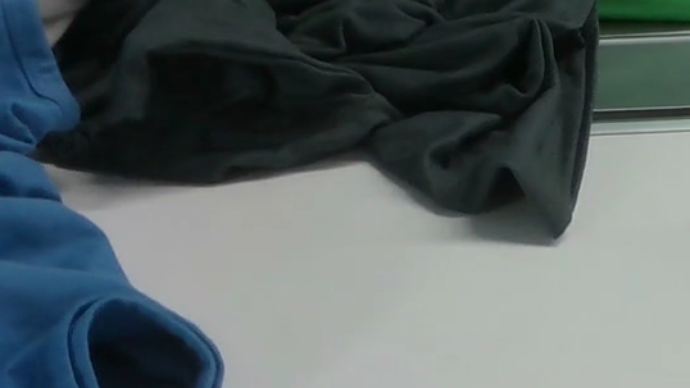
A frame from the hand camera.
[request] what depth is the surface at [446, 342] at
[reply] 40.7 cm.
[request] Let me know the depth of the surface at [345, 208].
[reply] 49.7 cm.
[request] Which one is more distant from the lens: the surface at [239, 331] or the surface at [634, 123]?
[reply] The surface at [634, 123].
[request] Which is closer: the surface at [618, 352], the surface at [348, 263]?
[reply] The surface at [618, 352].
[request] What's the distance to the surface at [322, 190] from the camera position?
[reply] 51.2 cm.
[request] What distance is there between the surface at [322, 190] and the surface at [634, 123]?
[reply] 15.5 cm.
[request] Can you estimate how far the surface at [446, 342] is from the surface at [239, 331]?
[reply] 7.6 cm.
